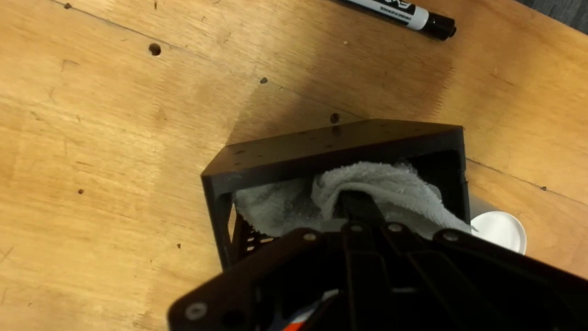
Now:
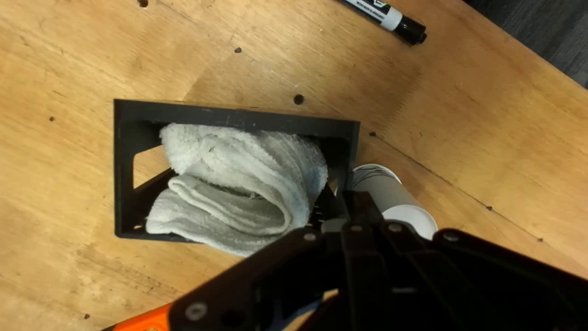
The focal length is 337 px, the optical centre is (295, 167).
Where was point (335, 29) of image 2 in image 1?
[360, 39]
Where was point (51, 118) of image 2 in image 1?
[80, 191]
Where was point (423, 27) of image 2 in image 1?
[452, 21]
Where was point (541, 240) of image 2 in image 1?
out of view
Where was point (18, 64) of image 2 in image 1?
[34, 141]
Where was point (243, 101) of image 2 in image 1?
[276, 131]
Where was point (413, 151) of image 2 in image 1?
hidden
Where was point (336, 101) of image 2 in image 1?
[373, 113]
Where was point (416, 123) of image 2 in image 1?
[457, 118]
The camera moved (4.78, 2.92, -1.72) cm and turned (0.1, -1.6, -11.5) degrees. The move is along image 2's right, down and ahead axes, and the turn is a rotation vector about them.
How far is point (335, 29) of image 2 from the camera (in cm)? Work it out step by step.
Match in image 1: (360, 39)
Lens distortion: small
With the camera's turn undone = (360, 39) rotated by (-0.1, 1.6, 11.5) degrees = (394, 55)
Shift in x = 394 - 335 = 59 px
Pixels from centre = 394 - 295 = 99 px
Depth = (focal length * move right - pixels from centre * move ahead) / shift = (337 * 4.78 - 99 * (-1.72)) / 59 = (1610.86 - (-170.28)) / 59 = 1781.14 / 59 = 30.2 cm
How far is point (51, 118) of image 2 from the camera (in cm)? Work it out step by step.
Match in image 1: (80, 191)
Lens distortion: small
With the camera's turn undone = (80, 191) rotated by (-0.1, 1.6, 11.5) degrees = (92, 149)
Shift in x = 92 - 51 = 41 px
Pixels from centre = 92 - 295 = -203 px
Depth = (focal length * move right - pixels from centre * move ahead) / shift = (337 * 4.78 - (-203) * (-1.72)) / 41 = (1610.86 - 349.16) / 41 = 1261.7 / 41 = 30.8 cm
